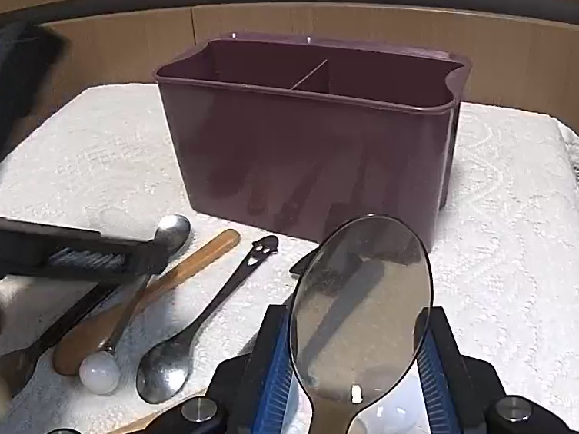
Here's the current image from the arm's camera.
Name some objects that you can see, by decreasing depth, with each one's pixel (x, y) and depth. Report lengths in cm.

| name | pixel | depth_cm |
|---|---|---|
| purple plastic container | [304, 137] | 25.9 |
| wooden spoon | [89, 336] | 23.0 |
| small metal spoon | [164, 370] | 21.9 |
| small metal spoon | [101, 375] | 20.7 |

